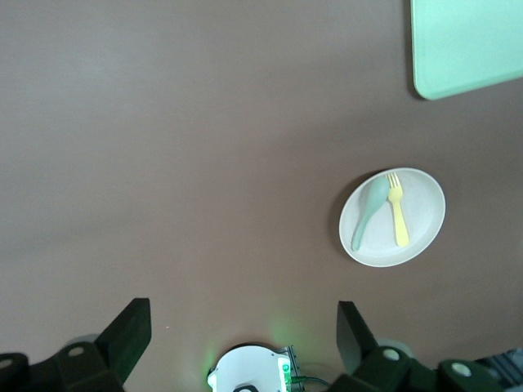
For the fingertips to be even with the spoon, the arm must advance 39cm.
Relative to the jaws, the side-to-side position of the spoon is 21cm right.
